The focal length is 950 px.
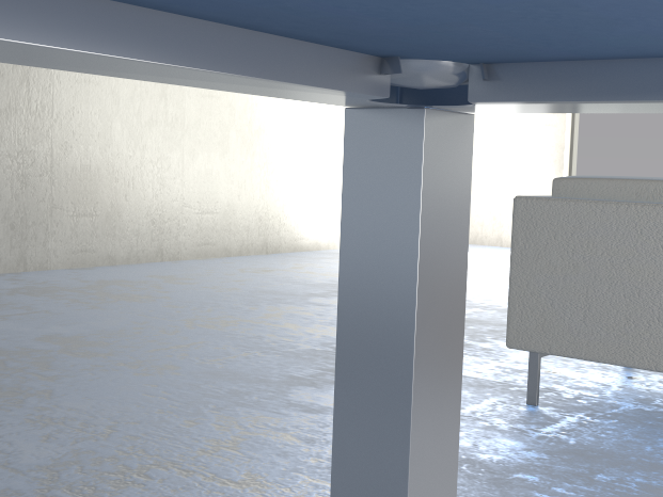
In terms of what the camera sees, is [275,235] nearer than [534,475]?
No

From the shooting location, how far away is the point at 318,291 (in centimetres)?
498

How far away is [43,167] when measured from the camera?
5.42 meters

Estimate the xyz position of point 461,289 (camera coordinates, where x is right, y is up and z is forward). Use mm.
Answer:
(144, -45, 1037)

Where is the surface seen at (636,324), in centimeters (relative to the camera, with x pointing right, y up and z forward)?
(80, -20, 245)

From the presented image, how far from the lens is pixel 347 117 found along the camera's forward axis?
1010mm

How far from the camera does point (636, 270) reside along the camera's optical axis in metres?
2.44

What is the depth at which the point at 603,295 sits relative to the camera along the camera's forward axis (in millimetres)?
2504

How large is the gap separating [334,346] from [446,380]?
96.9 inches

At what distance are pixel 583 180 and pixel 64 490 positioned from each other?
1.56 m

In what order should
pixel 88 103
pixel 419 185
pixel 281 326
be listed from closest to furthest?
pixel 419 185, pixel 281 326, pixel 88 103

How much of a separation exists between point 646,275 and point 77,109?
3986 mm

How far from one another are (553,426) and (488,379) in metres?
0.55

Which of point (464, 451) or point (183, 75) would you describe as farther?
point (464, 451)

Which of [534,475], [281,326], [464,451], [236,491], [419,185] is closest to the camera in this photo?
[419,185]

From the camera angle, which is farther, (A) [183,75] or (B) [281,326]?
(B) [281,326]

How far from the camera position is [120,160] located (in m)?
5.84

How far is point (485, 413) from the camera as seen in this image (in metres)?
2.57

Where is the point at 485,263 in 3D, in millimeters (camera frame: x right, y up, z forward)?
(1116, -112, 6826)

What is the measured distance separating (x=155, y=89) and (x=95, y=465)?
4.27 metres

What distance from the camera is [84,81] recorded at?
5592mm

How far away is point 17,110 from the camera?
207 inches

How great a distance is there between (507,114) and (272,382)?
5995 millimetres
